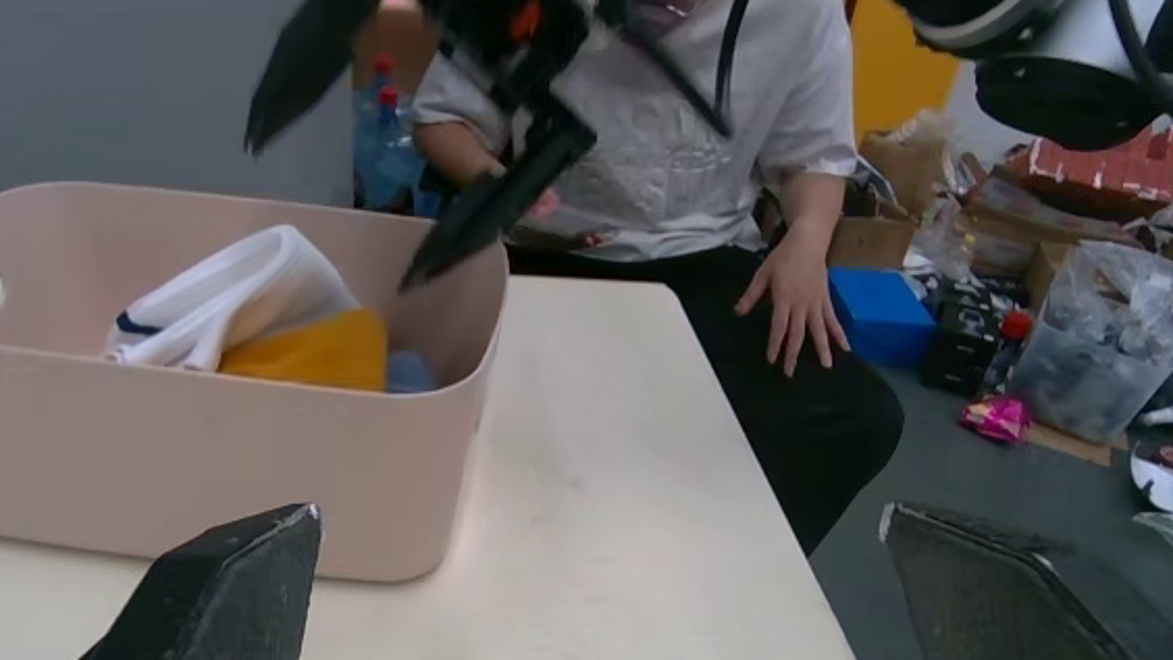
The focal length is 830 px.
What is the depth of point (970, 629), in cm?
8.2
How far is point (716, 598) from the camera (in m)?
0.341
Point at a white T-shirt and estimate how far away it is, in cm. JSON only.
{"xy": [670, 188], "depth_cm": 92.3}
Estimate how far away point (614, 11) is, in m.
0.263
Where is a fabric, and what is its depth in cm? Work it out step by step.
Position in the image: (337, 350)
Edges: (231, 349), (385, 349)
Size in pixels = 385 - 231 = 154 px
True size ≈ 6.8 cm
Depth = focal length * true size / size in pixels = 830 * 6.8 / 154 = 36.6 cm
